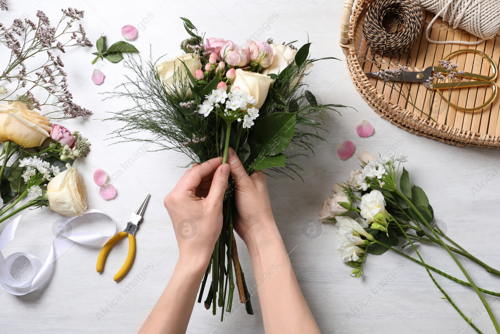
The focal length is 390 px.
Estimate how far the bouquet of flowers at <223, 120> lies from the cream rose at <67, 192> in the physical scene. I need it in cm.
roughly 30.1 cm
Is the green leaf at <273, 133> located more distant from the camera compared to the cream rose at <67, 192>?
no
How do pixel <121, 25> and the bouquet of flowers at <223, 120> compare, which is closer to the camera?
Pretty sure it's the bouquet of flowers at <223, 120>.
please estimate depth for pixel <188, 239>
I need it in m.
The camera is 0.558 m from pixel <188, 239>.
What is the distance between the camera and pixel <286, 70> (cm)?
Pixel <286, 70> sits about 53.9 cm away.
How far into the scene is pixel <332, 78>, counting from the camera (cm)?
Approximately 72.3 cm.
